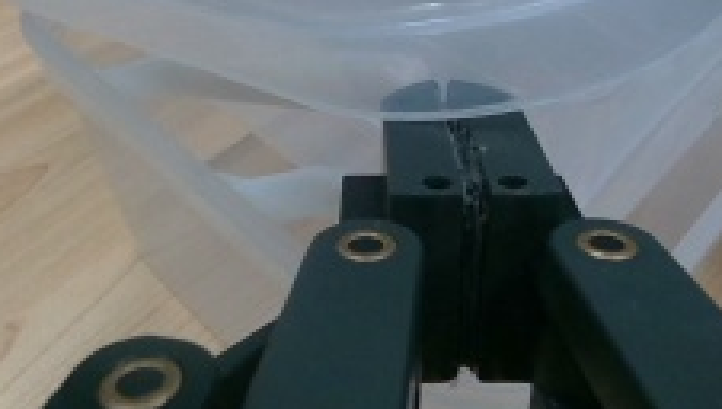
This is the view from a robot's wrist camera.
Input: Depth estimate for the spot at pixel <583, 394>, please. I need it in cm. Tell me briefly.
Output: The spot at pixel <583, 394> lies at roughly 7.7 centimeters from the camera.
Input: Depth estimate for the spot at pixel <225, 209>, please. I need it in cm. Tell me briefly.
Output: The spot at pixel <225, 209> lies at roughly 15.2 centimeters from the camera.
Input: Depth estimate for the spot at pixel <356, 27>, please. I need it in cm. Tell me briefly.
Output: The spot at pixel <356, 27> lies at roughly 10.7 centimeters from the camera.
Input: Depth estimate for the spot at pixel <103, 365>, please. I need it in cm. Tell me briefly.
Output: The spot at pixel <103, 365> lies at roughly 6.4 centimeters from the camera.
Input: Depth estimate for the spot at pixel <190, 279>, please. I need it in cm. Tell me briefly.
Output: The spot at pixel <190, 279> lies at roughly 24.3 centimeters from the camera.
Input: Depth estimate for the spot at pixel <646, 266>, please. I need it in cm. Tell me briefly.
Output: The spot at pixel <646, 266> lies at roughly 7.3 centimeters from the camera.
